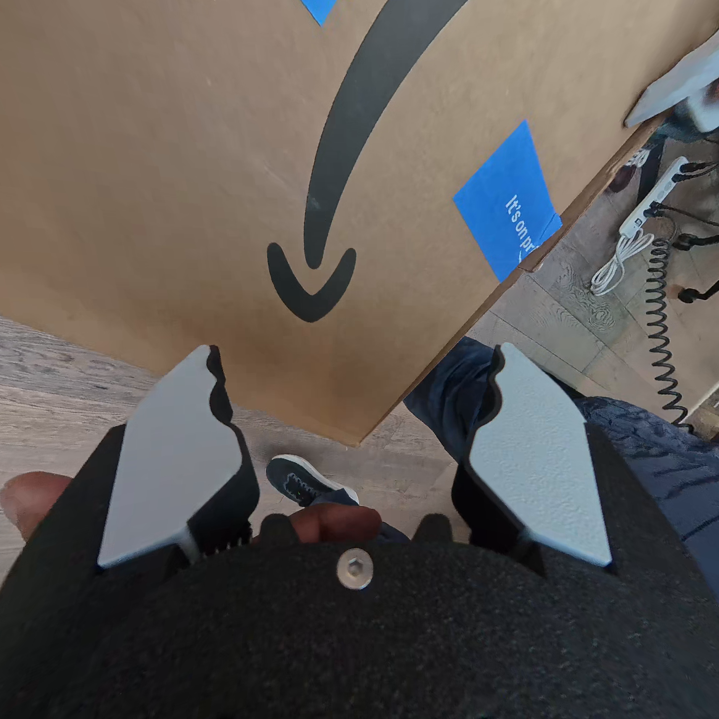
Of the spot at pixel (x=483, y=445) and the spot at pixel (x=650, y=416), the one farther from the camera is the spot at pixel (x=650, y=416).
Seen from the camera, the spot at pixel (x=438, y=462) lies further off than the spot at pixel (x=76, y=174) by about 1.32 m.
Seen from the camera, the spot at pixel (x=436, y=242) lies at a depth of 0.23 m.
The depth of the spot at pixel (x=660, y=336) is 1.58 m.
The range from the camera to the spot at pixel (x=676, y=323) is 1.65 m.
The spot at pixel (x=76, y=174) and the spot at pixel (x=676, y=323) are 2.36 m apart.
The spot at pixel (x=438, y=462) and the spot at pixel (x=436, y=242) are 1.39 m apart.
